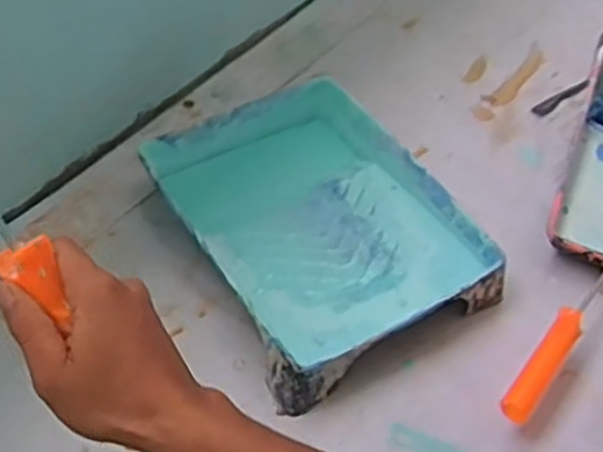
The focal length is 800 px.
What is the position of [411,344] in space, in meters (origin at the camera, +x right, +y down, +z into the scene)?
(0.112, 0.122, 0.825)

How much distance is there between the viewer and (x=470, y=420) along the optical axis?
30.42 inches

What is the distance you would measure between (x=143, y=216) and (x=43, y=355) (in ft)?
1.560

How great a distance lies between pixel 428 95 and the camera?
106.4 centimetres

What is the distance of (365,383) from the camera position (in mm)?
787

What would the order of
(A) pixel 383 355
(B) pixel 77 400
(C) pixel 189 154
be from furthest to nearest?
(C) pixel 189 154, (A) pixel 383 355, (B) pixel 77 400

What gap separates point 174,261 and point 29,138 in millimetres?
200

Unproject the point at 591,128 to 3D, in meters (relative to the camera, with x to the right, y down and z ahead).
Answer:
(0.363, -0.123, 0.995)

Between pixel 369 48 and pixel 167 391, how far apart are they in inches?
31.67

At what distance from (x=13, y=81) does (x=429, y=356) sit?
50.6 centimetres

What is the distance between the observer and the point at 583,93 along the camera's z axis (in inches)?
39.43

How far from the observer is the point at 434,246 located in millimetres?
855

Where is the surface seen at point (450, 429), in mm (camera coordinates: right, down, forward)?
(139, 190, 754)

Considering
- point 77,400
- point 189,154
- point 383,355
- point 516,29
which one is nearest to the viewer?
point 77,400

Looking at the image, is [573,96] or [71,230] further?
[573,96]

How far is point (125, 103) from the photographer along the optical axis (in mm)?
940

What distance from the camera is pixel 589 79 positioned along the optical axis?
1017 mm

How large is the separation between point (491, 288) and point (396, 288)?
99 mm

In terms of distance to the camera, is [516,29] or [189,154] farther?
[516,29]

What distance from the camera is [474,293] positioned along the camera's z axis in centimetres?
83.0

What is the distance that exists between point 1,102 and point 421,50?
0.605 meters

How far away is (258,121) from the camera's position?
3.088 feet

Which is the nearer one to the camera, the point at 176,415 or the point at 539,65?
the point at 176,415
